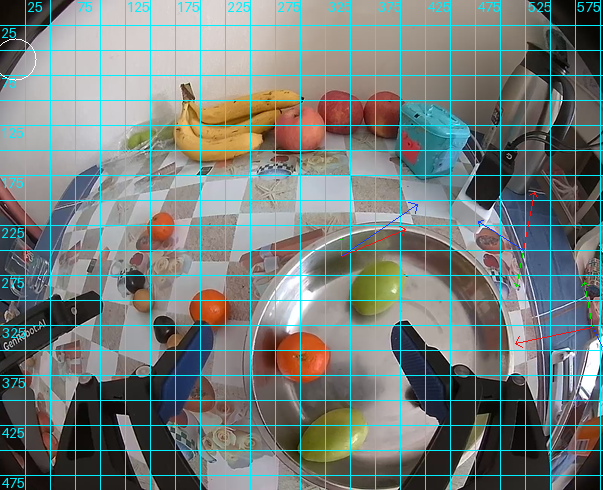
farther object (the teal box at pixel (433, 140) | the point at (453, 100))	the point at (453, 100)
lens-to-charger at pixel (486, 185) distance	17.9 centimetres
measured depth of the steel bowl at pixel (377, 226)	19.5 centimetres
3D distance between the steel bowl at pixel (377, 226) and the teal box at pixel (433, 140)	13.7 centimetres
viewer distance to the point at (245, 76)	31.0 centimetres
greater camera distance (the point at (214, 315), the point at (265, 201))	the point at (265, 201)
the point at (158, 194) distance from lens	29.8 centimetres
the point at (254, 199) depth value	26.5 centimetres
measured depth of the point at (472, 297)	17.2 centimetres
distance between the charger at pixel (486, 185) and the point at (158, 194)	43.6 centimetres
